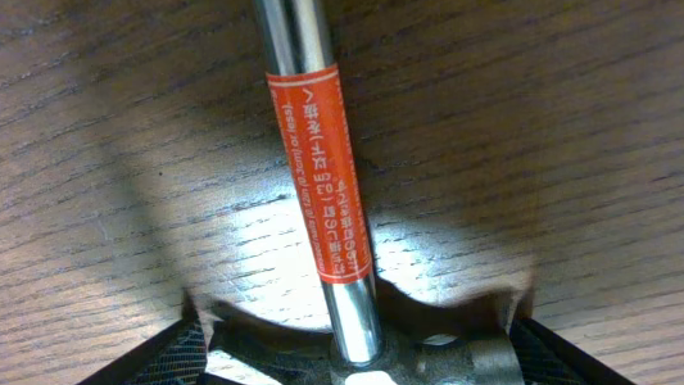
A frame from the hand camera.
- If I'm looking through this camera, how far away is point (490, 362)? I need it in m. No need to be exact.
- 0.08 meters.
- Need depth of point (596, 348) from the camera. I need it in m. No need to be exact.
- 0.10 meters.
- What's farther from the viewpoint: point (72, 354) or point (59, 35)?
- Point (72, 354).
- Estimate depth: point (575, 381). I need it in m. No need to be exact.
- 0.07 meters.
